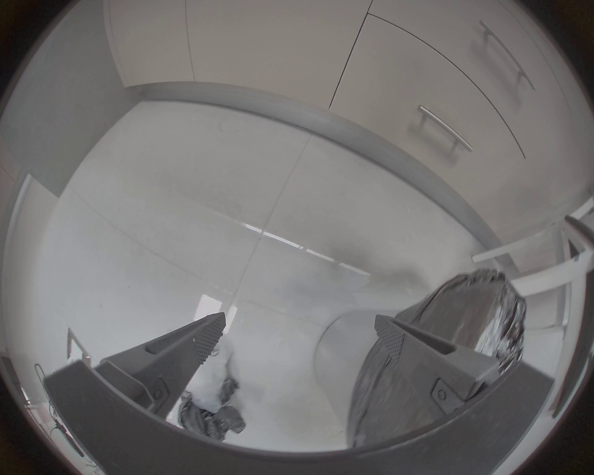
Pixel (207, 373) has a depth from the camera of 20.2 cm.
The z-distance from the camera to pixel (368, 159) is 42.2 cm.
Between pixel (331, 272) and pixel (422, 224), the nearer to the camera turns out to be pixel (331, 272).
